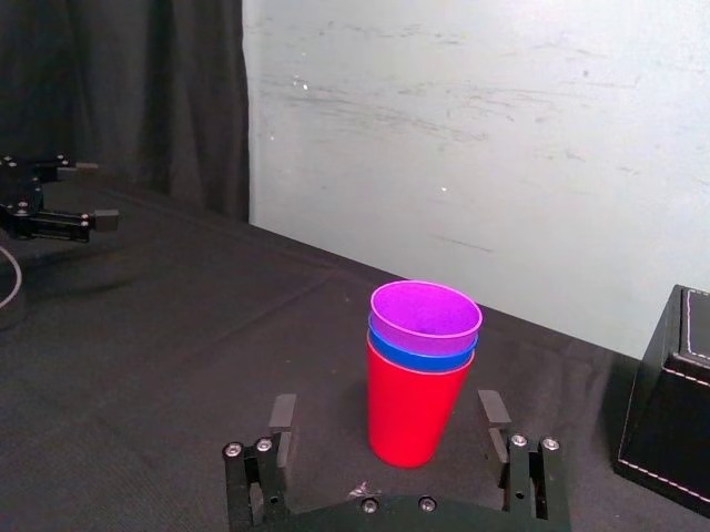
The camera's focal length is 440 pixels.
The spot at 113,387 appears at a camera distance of 0.312 meters.
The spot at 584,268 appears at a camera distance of 0.684 meters.
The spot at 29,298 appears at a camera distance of 0.406 meters.
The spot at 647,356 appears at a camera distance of 0.344 meters.
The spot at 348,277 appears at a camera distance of 0.512 meters.
